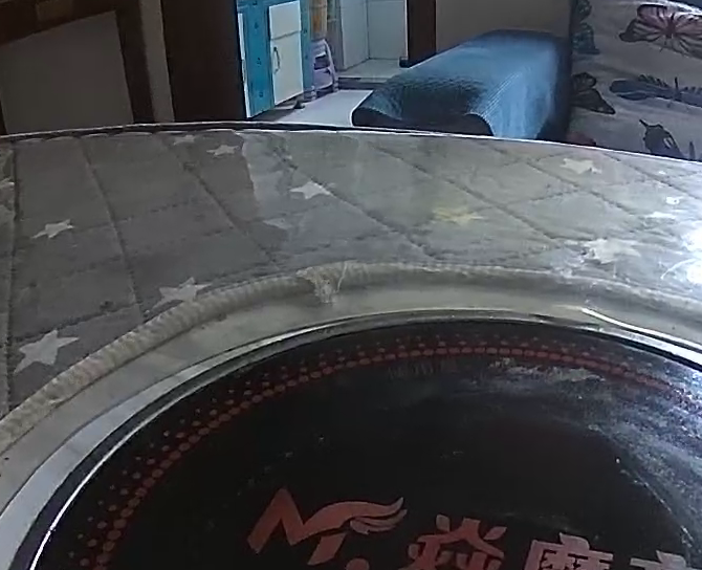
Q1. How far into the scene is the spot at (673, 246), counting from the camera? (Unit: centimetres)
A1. about 31.7 centimetres

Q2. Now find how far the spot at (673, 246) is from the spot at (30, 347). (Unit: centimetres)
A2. about 26.5 centimetres

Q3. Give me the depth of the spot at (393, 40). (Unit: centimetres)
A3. about 395.1 centimetres

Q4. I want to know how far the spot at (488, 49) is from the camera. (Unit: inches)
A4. about 58.5 inches

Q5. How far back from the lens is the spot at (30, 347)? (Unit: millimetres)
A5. about 279 millimetres

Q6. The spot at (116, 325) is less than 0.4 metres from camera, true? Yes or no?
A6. yes

